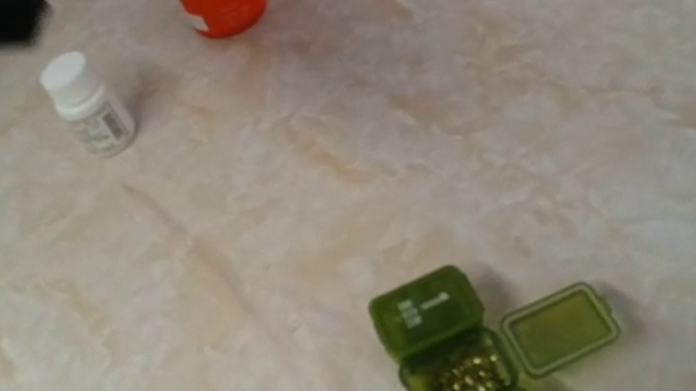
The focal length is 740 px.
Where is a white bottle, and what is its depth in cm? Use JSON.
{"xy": [93, 112], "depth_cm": 40.6}
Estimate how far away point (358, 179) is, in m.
0.37
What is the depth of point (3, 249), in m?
0.40
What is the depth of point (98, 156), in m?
0.43
